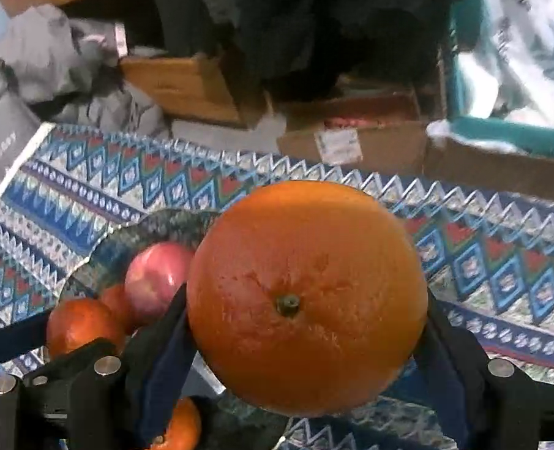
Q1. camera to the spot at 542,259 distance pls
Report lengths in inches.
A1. 9.5 in

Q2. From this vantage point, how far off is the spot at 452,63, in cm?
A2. 40.2 cm

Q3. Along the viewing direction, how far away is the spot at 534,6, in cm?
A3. 32.7 cm

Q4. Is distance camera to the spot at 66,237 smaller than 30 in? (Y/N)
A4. Y

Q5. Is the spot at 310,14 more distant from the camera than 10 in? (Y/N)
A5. Y

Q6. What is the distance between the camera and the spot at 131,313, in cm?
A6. 29.6 cm

